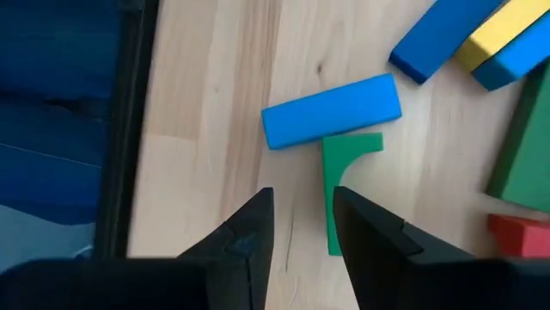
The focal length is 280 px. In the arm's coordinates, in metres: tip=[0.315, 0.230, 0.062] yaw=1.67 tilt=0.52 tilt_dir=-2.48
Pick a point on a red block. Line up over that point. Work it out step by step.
Red block: pixel (522, 233)
Where the gripper would land: (321, 191)
Offset right in the image ≈ 0.089 m
Offset up in the image ≈ -0.016 m
Image right, in the arm's axes = (cos(yaw), sin(yaw)) = (cos(1.67), sin(1.67)) = (-0.099, 0.995)
Image up, in the arm's axes = (-sin(yaw), cos(yaw)) = (-0.995, -0.099)
Move = offset right × image right + offset up × image up = 0.089 × (-0.099, 0.995) + (-0.016) × (-0.995, -0.099) = (0.007, 0.090) m
New position = tip + move = (0.315, 0.230) + (0.007, 0.090) = (0.322, 0.320) m
Distance to move = √(0.007² + 0.090²) = 0.090 m
Lined up before the move (within 0.02 m)? 0.090 ≥ 0.02, so no
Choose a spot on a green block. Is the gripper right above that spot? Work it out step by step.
Green block: pixel (345, 147)
Where the gripper would land: (321, 191)
Offset right in the image ≈ 0.014 m
Offset up in the image ≈ 0.024 m
Image right, in the arm's axes = (cos(yaw), sin(yaw)) = (cos(1.67), sin(1.67)) = (-0.099, 0.995)
Image up, in the arm's axes = (-sin(yaw), cos(yaw)) = (-0.995, -0.099)
Move = offset right × image right + offset up × image up = 0.014 × (-0.099, 0.995) + 0.024 × (-0.995, -0.099) = (-0.025, 0.012) m
New position = tip + move = (0.315, 0.230) + (-0.025, 0.012) = (0.290, 0.242) m
Distance to move = √((-0.025)² + 0.012²) = 0.028 m
Lined up (within 0.02 m)? 0.028 ≥ 0.02, so no
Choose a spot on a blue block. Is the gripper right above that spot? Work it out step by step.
Blue block: pixel (356, 106)
Where the gripper would land: (321, 191)
Offset right in the image ≈ 0.021 m
Offset up in the image ≈ 0.047 m
Image right, in the arm's axes = (cos(yaw), sin(yaw)) = (cos(1.67), sin(1.67)) = (-0.099, 0.995)
Image up, in the arm's axes = (-sin(yaw), cos(yaw)) = (-0.995, -0.099)
Move = offset right × image right + offset up × image up = 0.021 × (-0.099, 0.995) + 0.047 × (-0.995, -0.099) = (-0.049, 0.016) m
New position = tip + move = (0.315, 0.230) + (-0.049, 0.016) = (0.266, 0.246) m
Distance to move = √((-0.049)² + 0.016²) = 0.052 m
Lined up (within 0.02 m)? 0.052 ≥ 0.02, so no
